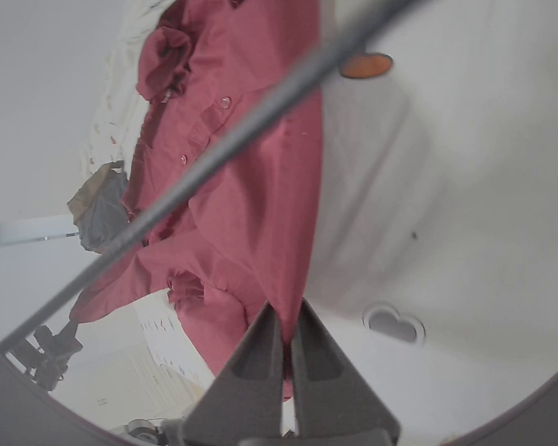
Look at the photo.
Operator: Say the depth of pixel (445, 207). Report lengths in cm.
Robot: It's about 10.3 centimetres away.
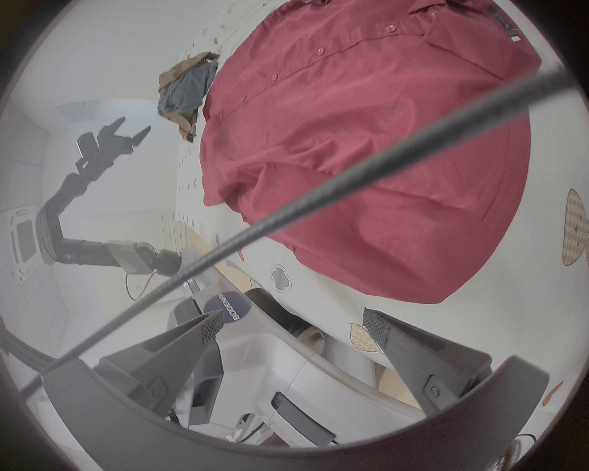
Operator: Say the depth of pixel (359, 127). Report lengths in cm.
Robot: It's about 12.9 centimetres away.
